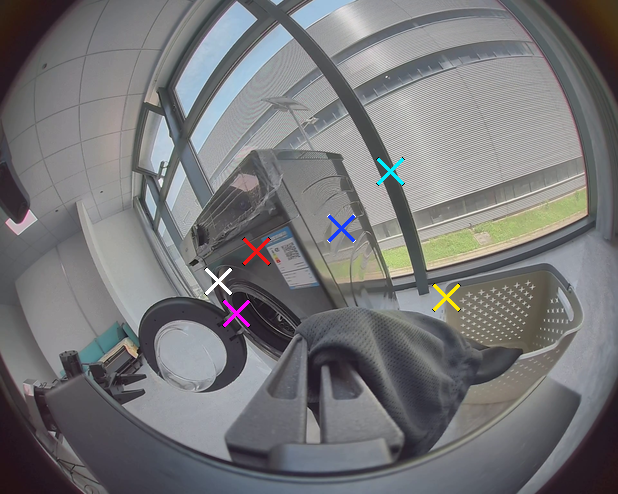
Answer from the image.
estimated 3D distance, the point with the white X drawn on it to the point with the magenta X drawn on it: 14.1 cm
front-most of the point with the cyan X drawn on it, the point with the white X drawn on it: the point with the white X drawn on it
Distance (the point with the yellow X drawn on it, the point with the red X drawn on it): 52.1 cm
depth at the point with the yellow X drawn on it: 38.9 cm
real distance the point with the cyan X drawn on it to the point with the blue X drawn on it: 52.1 cm
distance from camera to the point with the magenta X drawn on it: 54.5 cm
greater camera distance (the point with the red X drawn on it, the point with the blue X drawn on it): the point with the blue X drawn on it
